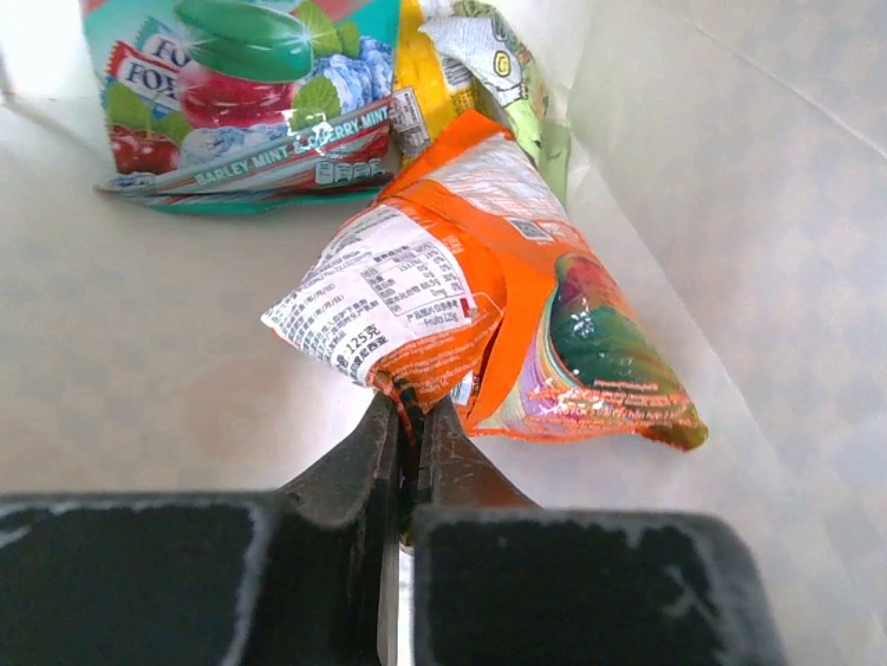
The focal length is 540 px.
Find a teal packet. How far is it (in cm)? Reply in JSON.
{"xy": [244, 104], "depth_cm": 21.4}
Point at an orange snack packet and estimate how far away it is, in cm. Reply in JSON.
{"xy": [460, 290], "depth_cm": 12.9}
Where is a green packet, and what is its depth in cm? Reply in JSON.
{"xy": [469, 33], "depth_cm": 22.9}
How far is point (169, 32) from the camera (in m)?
0.196
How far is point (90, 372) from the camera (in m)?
0.236
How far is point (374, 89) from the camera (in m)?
0.226
